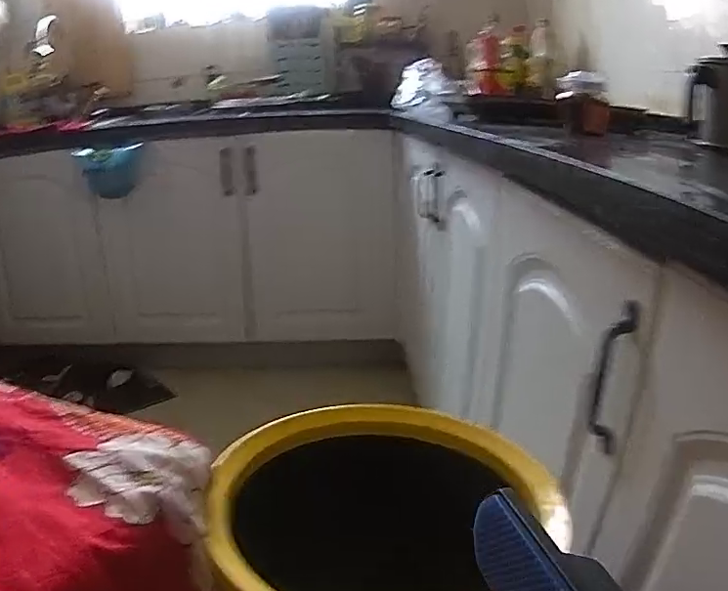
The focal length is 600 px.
sensor-to-spot at pixel (248, 195) distance (m) = 1.56
the spot at pixel (8, 301) behind the spot at pixel (460, 125) (depth) (m) = 0.65
the spot at pixel (67, 5) ↔ the black counter at pixel (726, 215) distance (m) = 2.18
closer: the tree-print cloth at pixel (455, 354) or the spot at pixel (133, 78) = no tree-print cloth in view
